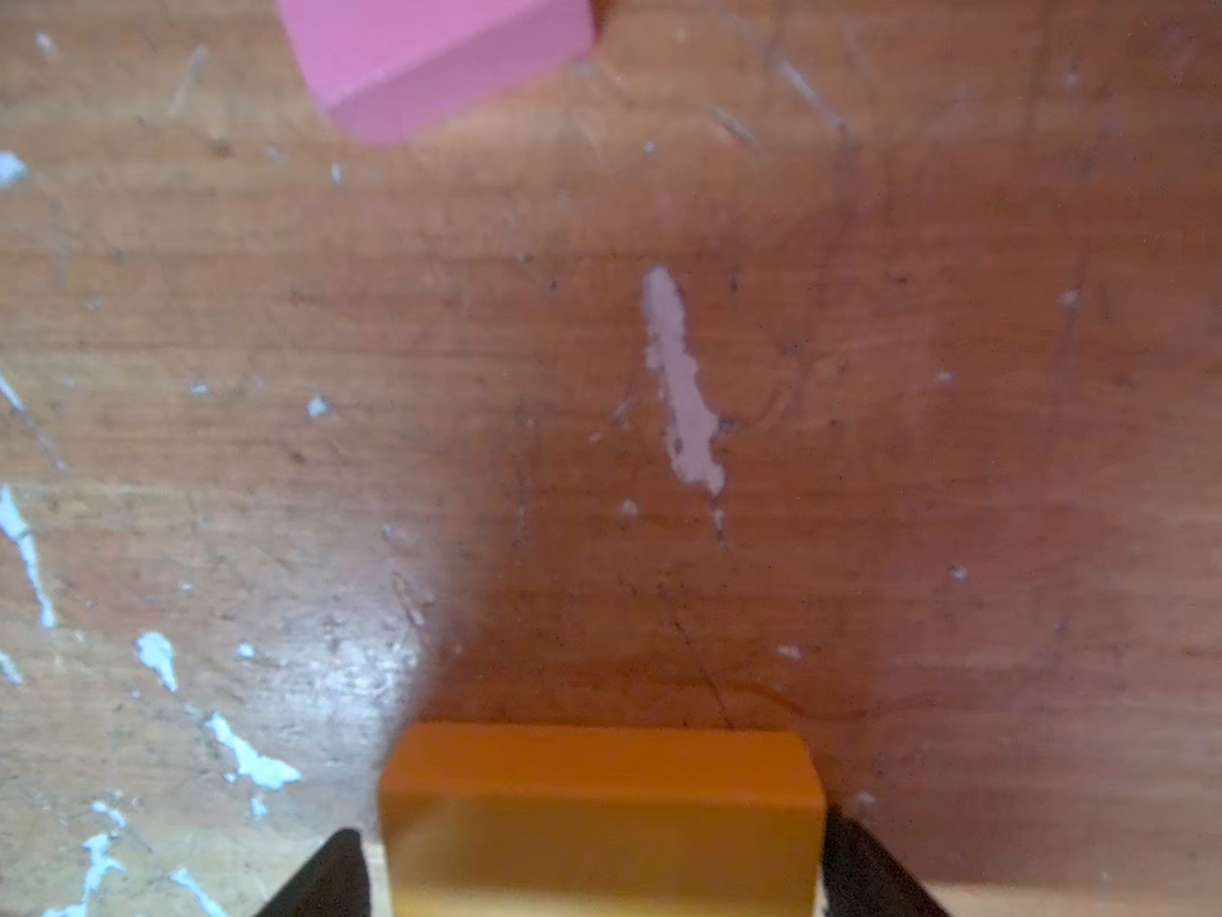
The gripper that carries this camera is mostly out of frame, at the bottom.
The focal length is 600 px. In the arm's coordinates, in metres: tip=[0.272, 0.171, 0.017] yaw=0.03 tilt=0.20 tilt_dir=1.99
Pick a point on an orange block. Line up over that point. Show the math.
Orange block: pixel (599, 849)
Going straight down, the gripper lands at: (602, 863)
Gap right in the picture ≈ -0.001 m
Gap up in the picture ≈ 0.012 m
Picture right, in the arm's axes = (cos(yaw), sin(yaw)) = (cos(0.03), sin(0.03)) = (1.000, 0.030)
Picture up, in the arm's axes = (-sin(yaw), cos(yaw)) = (-0.030, 1.000)
Move = gap right × picture right + gap up × picture up = -0.001 × (1.000, 0.030) + 0.012 × (-0.030, 1.000) = (-0.001, 0.012) m
New position = tip + move = (0.272, 0.171) + (-0.001, 0.012) = (0.271, 0.183) m
Distance to move = √((-0.001)² + 0.012²) = 0.012 m
Lined up already (within 0.02 m)? 0.012 < 0.02, so yes
